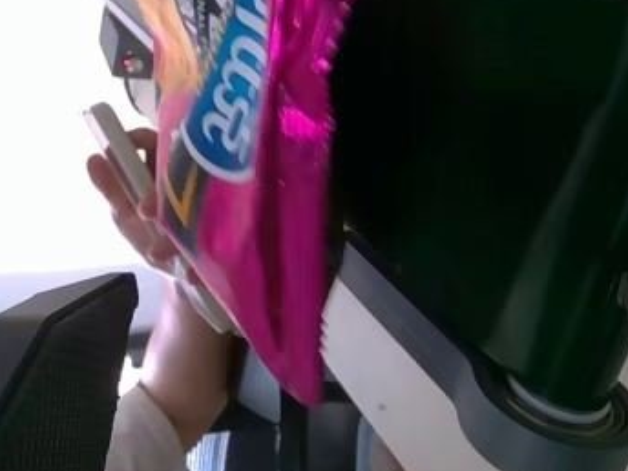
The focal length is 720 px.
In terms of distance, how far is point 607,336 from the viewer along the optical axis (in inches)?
4.37

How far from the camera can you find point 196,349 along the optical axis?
2.452ft

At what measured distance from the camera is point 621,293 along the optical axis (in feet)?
0.331

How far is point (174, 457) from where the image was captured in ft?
2.384

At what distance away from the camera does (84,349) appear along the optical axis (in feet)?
0.277

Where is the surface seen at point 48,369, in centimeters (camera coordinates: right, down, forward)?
(-2.8, 1.4, 7.4)

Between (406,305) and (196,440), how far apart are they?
71.2 centimetres

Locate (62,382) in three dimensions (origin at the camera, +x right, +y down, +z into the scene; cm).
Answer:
(-2.7, 1.6, 7.8)

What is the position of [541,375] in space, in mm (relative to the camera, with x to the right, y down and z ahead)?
(37, 23, 118)

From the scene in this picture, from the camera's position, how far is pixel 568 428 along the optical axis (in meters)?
0.117

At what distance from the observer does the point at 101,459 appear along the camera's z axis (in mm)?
89

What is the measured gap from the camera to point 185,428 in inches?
30.60

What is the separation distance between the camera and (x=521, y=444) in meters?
0.117
